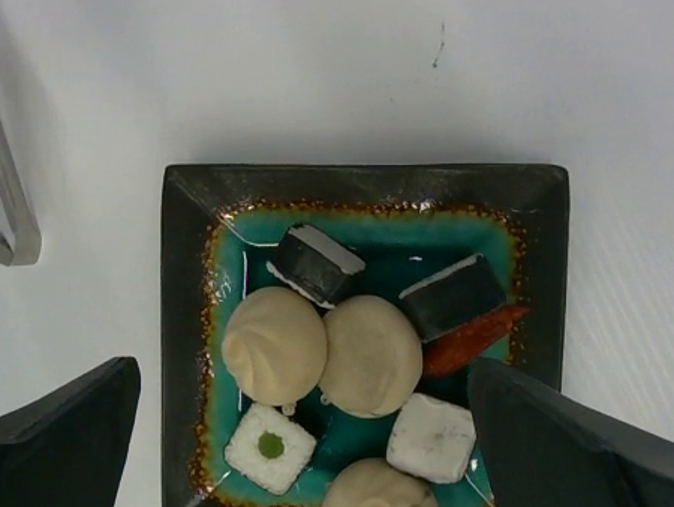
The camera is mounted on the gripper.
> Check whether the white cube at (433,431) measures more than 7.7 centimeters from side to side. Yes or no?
no
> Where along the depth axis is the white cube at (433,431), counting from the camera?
That's 28.7 centimeters.
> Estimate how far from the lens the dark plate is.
Close to 30.0 centimeters.
